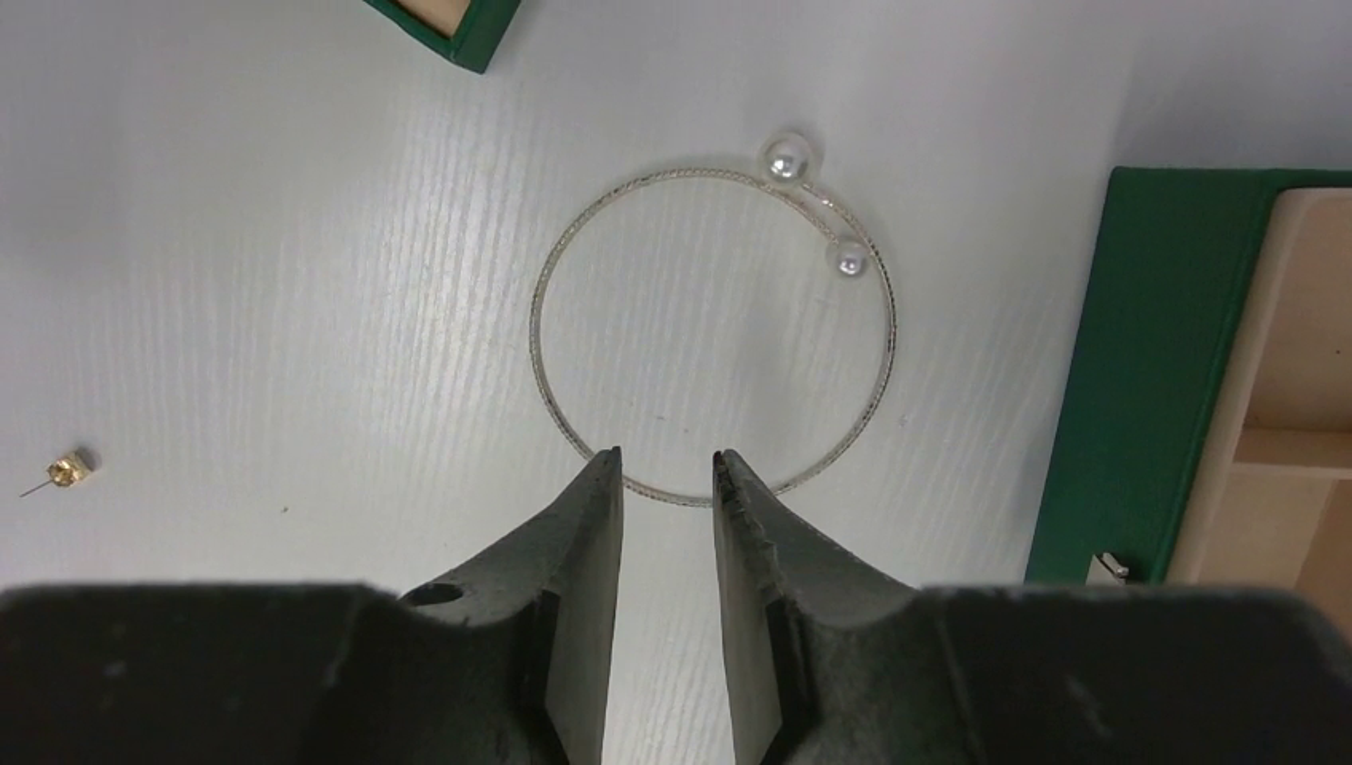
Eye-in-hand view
**Question:** In terms of the image's left and right, which way does the pearl bead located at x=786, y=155 go to reach the green case located at x=1185, y=215?
**Answer:** right

**Question:** Considering only width, is the pearl bead too wide to pass between fingers opened to 40 millimeters?
**Answer:** no

